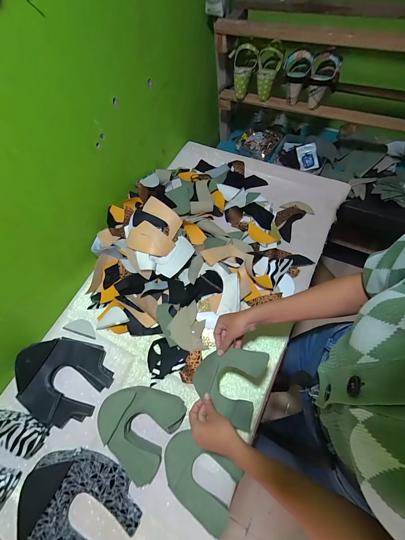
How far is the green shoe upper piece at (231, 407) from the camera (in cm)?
50.7
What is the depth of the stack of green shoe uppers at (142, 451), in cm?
54.7
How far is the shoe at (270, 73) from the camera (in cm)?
80.5
